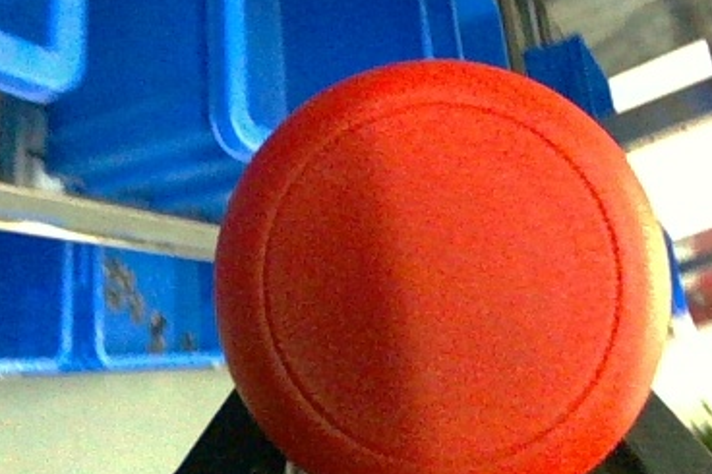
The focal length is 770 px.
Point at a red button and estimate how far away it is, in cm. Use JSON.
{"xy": [440, 285], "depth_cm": 6.4}
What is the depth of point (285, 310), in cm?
6.5
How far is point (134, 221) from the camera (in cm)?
53.7
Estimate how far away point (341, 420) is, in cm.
6.3
